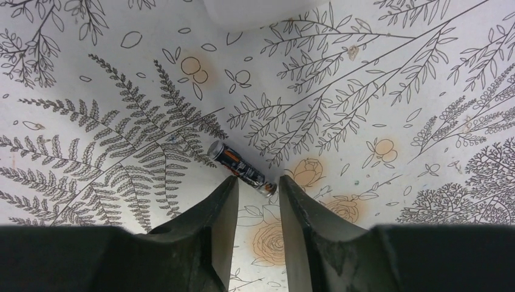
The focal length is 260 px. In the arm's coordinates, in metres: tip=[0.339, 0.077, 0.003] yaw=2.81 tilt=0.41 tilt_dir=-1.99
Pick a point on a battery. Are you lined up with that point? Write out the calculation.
Battery: pixel (220, 152)
Going straight down, the gripper lands at: (258, 181)
Offset right in the image ≈ -0.019 m
Offset up in the image ≈ 0.020 m
Image right, in the arm's axes = (cos(yaw), sin(yaw)) = (cos(2.81), sin(2.81)) = (-0.946, 0.326)
Image up, in the arm's axes = (-sin(yaw), cos(yaw)) = (-0.326, -0.946)
Move = offset right · image right + offset up · image up = -0.019 · (-0.946, 0.326) + 0.020 · (-0.326, -0.946) = (0.011, -0.025) m
Goal = tip + move = (0.339, 0.077) + (0.011, -0.025) = (0.350, 0.052) m
Distance to move = √(0.011² + (-0.025)²) = 0.027 m
Lined up (within 0.02 m)? 0.027 ≥ 0.02, so no
